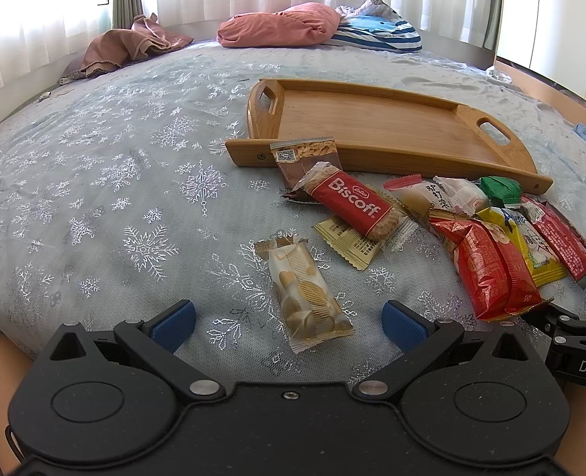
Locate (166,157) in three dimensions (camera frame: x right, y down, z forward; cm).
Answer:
(-12.7, -8.0, 26.1)

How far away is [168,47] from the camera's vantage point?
1.058 meters

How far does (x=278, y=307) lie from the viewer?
15.0 cm

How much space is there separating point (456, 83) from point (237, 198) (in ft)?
2.843

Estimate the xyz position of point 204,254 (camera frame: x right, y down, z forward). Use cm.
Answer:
(-5.5, 1.0, 17.4)

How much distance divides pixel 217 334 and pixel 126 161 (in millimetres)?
225

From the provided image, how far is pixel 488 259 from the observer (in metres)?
0.135

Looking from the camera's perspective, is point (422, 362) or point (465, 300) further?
point (465, 300)

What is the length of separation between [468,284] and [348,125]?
24.5cm

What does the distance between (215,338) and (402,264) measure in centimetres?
11.9

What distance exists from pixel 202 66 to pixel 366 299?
73.5cm

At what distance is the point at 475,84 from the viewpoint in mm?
751

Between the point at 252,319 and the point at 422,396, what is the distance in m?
0.105

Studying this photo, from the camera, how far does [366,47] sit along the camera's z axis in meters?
1.116

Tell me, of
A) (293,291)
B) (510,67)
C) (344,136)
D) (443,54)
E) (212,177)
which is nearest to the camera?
(293,291)

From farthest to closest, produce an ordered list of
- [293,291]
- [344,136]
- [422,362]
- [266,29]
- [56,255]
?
[266,29] > [344,136] > [56,255] > [293,291] > [422,362]

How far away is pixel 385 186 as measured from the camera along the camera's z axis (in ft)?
0.707

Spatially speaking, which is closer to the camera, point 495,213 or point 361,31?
point 495,213

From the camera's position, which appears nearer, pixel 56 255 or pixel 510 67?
pixel 56 255

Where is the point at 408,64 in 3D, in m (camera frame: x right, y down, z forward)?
(0.427, -0.635, 0.856)

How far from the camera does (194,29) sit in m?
1.346

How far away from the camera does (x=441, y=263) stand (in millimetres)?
171

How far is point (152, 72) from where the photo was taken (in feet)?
2.041
